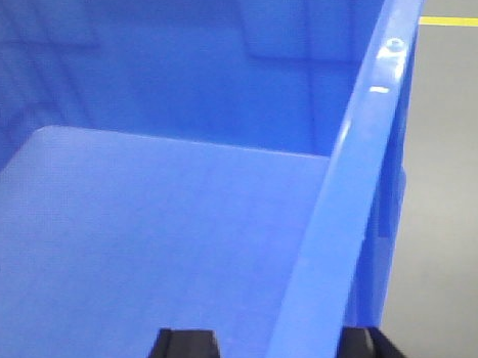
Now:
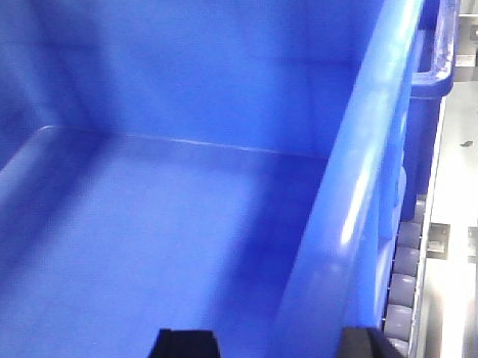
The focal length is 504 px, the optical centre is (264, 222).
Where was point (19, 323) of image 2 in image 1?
[20, 325]
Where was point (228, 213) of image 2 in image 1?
[228, 215]
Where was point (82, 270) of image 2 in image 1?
[82, 272]
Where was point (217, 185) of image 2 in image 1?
[217, 187]
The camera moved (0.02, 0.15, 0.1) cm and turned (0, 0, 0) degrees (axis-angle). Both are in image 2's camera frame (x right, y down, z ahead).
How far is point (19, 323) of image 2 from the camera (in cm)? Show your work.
Same point in image 1: (20, 325)
Lens distortion: small
Without the rotation = (20, 325) rotated by (0, 0, 0) degrees = (20, 325)
Parallax in y = 325 - 323 = 2 px, too small to triangulate
Depth ≈ 31.5 cm
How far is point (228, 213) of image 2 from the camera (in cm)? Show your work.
Same point in image 1: (228, 215)
Lens distortion: small
Without the rotation = (228, 215) rotated by (0, 0, 0) degrees = (228, 215)
Parallax in y = 215 - 213 = 2 px, too small to triangulate
Depth ≈ 34.5 cm
